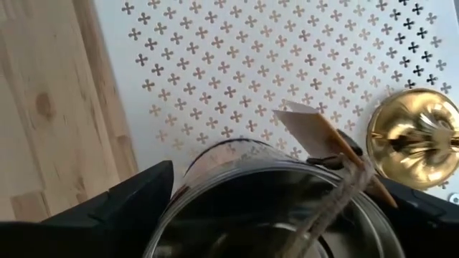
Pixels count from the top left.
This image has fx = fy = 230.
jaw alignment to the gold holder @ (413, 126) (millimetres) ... right 102 and up 6
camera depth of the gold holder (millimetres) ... 145
